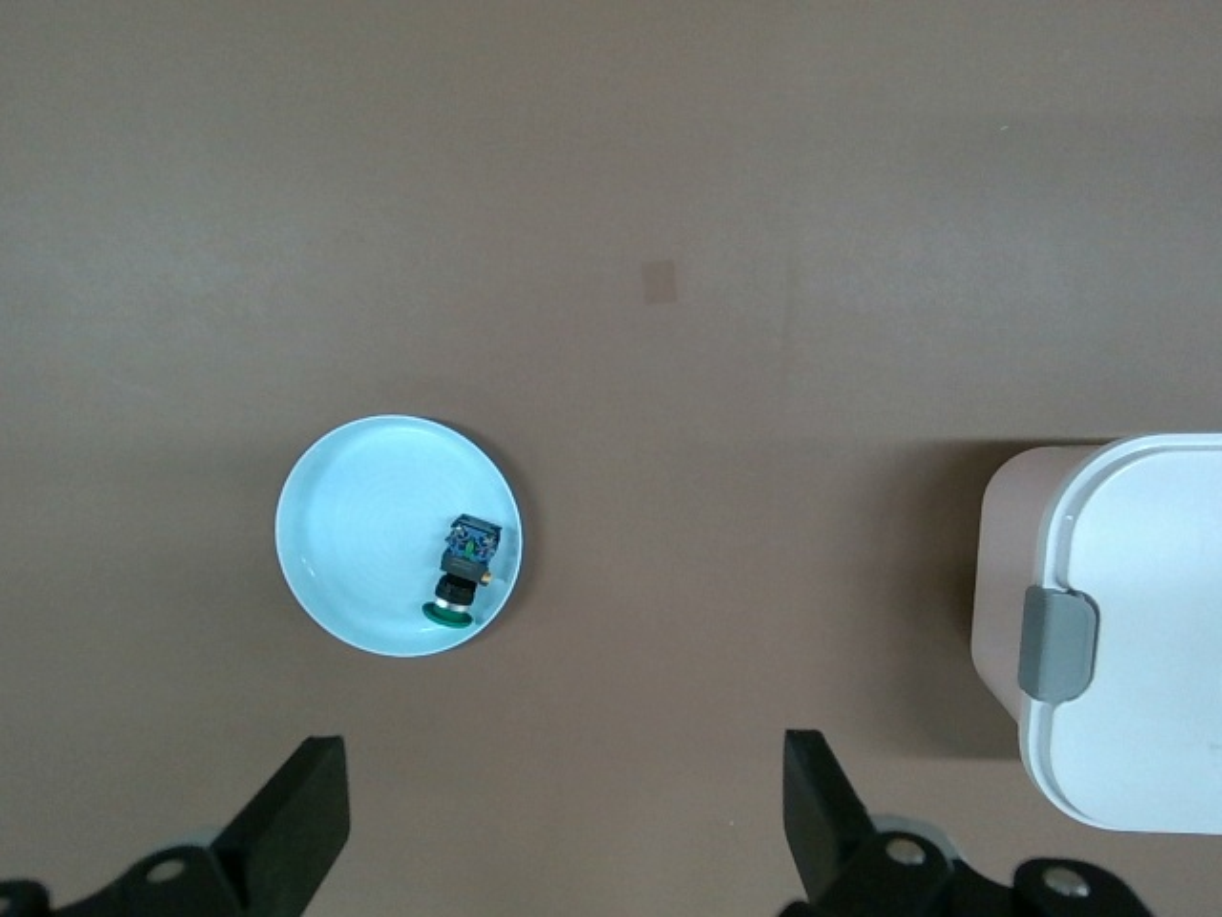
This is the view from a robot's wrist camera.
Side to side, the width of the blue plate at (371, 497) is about 7.1 inches.
